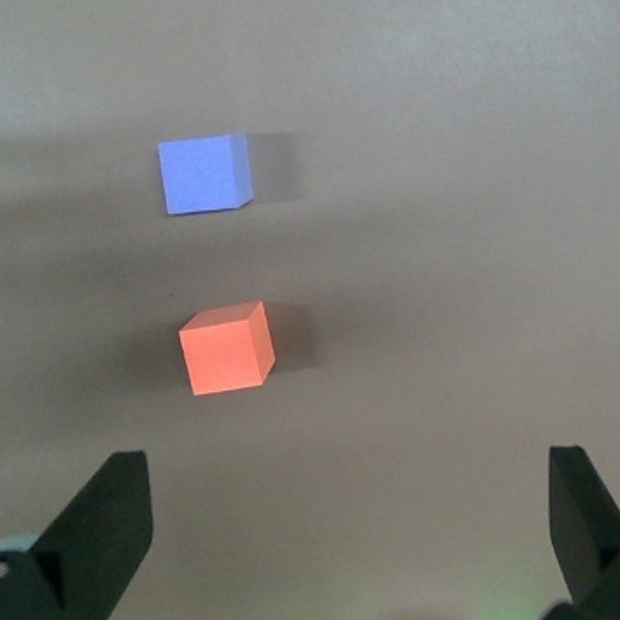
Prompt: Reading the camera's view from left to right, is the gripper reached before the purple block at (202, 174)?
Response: no

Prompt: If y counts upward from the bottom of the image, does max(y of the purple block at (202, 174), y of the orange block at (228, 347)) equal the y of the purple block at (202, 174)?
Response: yes

